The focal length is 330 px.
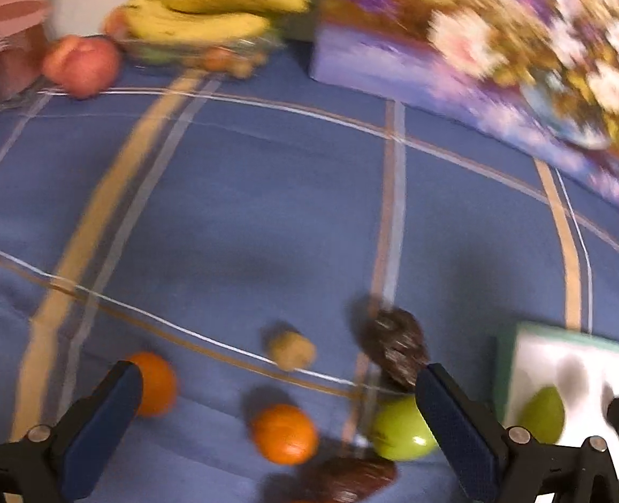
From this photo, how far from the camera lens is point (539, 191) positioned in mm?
309

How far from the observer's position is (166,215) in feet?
0.771

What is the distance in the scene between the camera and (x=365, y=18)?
271mm

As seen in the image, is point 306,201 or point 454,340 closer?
point 454,340

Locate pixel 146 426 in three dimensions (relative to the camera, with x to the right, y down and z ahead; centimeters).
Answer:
(-10.1, 11.1, 16.8)

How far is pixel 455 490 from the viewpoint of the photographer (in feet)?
0.562

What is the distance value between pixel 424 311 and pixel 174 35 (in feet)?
1.167

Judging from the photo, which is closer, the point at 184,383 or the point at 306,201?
the point at 184,383

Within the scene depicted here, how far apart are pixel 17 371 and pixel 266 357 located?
196 millimetres

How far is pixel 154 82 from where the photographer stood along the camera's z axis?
31.3 centimetres

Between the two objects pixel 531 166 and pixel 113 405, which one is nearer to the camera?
pixel 113 405

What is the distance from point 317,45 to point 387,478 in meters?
0.386

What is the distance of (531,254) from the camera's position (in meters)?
0.264

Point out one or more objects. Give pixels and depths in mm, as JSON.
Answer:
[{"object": "brown date-like fruit", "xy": [351, 482], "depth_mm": 149}, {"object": "blue plaid bench", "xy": [249, 211], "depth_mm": 245}, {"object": "red apple", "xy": [81, 63], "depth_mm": 256}, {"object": "green apple", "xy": [402, 428], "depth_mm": 162}, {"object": "small tan fruit", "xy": [290, 350], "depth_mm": 189}, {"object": "wrinkled dark fruit", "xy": [394, 347], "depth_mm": 188}]

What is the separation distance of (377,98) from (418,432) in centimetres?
32.3

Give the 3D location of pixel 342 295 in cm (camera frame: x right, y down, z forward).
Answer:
(2.3, 3.0, 22.6)

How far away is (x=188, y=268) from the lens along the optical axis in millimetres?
219

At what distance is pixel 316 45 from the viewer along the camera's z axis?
30.4 centimetres
